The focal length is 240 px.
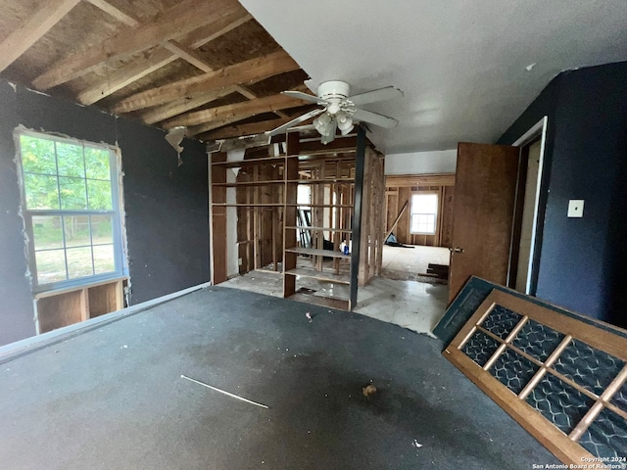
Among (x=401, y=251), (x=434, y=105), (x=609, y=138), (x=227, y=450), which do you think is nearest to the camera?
(x=227, y=450)

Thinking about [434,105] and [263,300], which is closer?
[434,105]

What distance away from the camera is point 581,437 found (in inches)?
50.6

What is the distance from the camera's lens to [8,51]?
1.76 meters

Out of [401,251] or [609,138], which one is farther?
[401,251]

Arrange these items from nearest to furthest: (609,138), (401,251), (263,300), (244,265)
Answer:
1. (609,138)
2. (263,300)
3. (244,265)
4. (401,251)

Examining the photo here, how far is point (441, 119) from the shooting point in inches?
116

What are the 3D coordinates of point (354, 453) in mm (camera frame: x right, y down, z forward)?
(218, 1173, 1296)

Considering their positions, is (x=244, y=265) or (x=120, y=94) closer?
(x=120, y=94)

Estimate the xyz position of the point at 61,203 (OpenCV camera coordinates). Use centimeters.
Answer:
(-264, -33, 253)

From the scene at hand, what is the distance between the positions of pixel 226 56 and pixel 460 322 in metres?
3.26

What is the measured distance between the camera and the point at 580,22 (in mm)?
1321

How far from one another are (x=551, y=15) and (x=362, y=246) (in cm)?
315

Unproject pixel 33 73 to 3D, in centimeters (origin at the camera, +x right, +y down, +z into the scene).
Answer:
(-251, -145, 217)

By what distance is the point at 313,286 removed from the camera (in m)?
4.20

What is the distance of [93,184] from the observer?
2783 mm

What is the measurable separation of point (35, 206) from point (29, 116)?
0.85m

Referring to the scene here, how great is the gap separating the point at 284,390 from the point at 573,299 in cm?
240

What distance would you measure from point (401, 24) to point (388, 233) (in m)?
7.25

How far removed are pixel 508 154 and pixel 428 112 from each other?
3.20 ft

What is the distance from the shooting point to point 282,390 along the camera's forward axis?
1.75m

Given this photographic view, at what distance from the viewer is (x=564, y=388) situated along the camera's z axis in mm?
1473

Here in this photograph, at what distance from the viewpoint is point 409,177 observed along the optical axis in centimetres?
521
